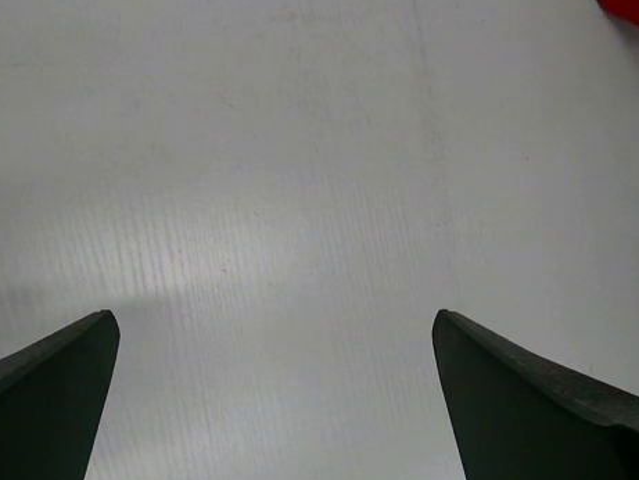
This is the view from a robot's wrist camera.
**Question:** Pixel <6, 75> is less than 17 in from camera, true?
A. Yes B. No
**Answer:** A

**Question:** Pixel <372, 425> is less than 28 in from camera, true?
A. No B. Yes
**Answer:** B

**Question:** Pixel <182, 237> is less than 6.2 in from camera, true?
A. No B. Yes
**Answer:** A

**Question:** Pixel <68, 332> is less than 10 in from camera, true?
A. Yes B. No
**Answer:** A

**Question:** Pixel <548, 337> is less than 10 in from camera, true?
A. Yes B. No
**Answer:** B

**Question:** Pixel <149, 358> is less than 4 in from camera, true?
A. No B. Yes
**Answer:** A

